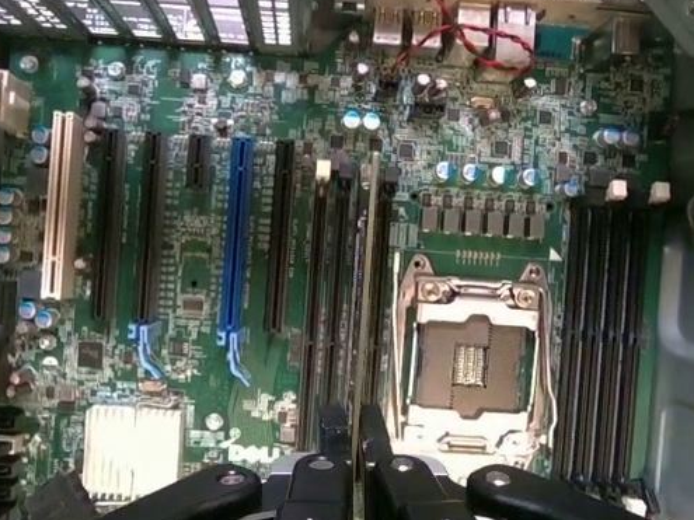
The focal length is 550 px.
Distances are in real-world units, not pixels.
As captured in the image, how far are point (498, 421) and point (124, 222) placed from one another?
0.203 m

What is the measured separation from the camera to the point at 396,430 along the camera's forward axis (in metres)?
0.263

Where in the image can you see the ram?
(362, 288)

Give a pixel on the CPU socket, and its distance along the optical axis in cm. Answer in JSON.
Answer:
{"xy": [471, 365], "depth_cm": 26.9}

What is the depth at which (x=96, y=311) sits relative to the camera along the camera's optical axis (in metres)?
0.245

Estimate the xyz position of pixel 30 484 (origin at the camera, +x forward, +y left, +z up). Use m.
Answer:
(0.252, 0.152, -0.108)

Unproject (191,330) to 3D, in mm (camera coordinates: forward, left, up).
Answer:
(259, 74, -34)

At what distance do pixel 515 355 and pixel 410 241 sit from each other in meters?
0.074

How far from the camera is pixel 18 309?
24.4 centimetres

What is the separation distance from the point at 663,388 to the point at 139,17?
0.295 meters

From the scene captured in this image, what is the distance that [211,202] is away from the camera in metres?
0.261

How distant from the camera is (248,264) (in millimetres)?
261

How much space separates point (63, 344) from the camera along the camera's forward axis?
254 mm

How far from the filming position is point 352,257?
10.37 inches

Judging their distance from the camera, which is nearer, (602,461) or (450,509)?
(450,509)

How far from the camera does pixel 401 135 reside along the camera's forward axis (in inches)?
10.58

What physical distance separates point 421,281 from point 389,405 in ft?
0.201

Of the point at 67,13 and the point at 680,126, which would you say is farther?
the point at 680,126

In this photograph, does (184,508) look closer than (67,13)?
Yes
